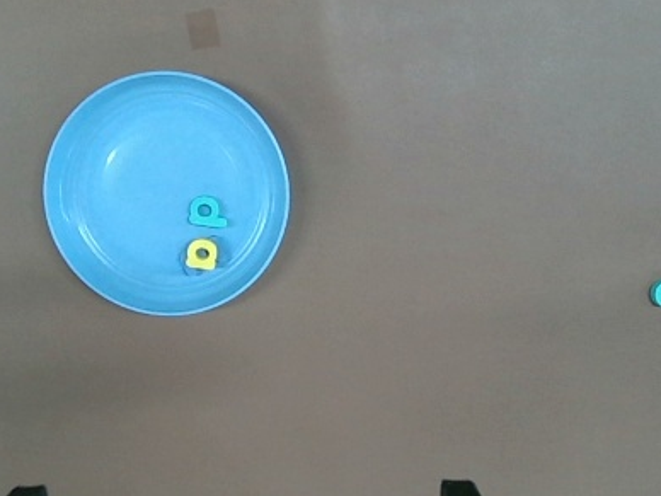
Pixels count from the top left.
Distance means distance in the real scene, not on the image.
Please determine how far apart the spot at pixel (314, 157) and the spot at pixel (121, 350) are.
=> 9 in
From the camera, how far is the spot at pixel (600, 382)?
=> 24 in
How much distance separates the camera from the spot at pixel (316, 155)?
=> 22 in
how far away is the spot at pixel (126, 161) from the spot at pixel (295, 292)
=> 7 in
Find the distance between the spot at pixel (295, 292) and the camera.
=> 23 in
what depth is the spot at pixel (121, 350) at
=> 22 in
